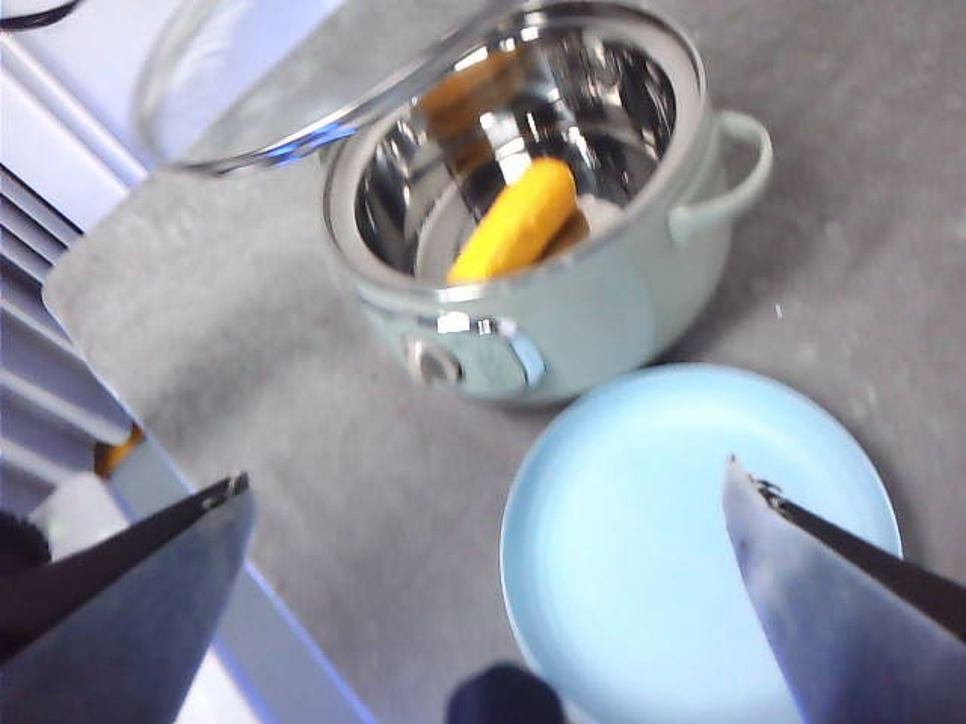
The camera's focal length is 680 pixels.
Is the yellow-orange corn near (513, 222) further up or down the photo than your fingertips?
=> up
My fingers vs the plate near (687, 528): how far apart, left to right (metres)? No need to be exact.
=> 0.11 right
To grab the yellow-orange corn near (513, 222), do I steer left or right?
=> right
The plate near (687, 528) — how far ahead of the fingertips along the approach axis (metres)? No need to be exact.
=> 0.20
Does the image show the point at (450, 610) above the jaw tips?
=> no
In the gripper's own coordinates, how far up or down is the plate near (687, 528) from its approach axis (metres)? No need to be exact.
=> 0.15 down
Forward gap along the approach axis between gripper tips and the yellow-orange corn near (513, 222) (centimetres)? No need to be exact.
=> 31
